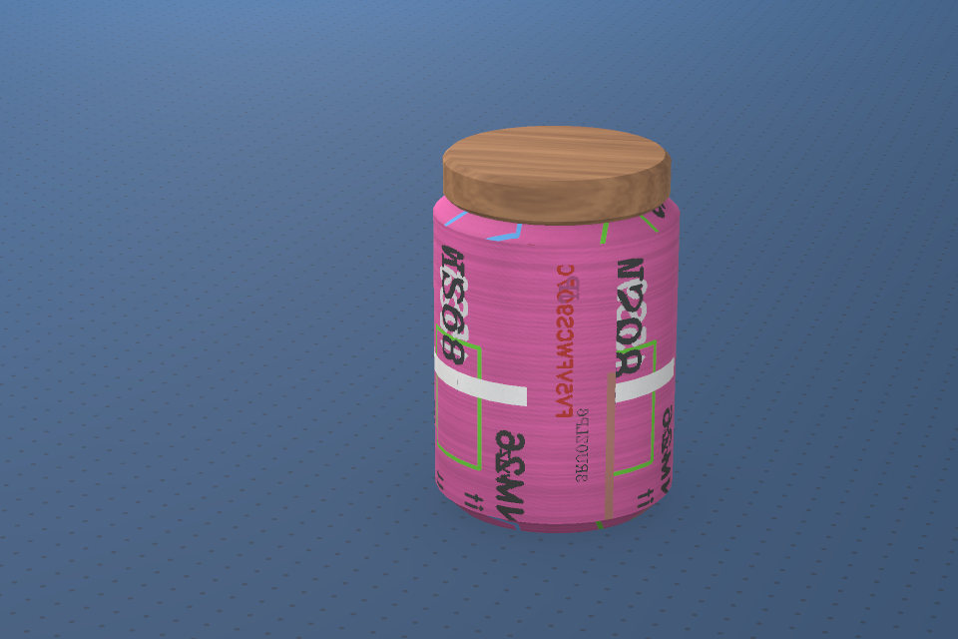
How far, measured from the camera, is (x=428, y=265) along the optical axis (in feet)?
3.49

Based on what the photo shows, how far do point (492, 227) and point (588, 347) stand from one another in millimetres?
50

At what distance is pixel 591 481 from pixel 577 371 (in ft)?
0.13

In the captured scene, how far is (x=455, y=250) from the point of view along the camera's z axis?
76.0cm

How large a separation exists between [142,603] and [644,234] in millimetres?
198

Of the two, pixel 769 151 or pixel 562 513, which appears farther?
pixel 769 151

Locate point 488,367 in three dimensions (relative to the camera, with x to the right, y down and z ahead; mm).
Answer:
(3, 16, 762)

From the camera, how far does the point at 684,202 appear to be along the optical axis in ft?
3.82

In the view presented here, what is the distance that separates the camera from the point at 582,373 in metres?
0.76

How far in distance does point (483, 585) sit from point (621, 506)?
6.2cm

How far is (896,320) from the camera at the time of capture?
3.244 ft

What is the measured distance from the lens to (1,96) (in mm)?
1380

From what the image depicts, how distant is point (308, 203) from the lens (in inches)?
45.74

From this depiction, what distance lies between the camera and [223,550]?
767 millimetres

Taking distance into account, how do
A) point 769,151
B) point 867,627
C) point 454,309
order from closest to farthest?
point 867,627, point 454,309, point 769,151

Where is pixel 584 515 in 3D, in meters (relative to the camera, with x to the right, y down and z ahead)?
(0.035, 0.065, 0.773)

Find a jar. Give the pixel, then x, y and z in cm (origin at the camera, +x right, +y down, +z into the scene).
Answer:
[555, 326], at (2.5, 0.2, 75.1)

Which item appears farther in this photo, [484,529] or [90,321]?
[90,321]
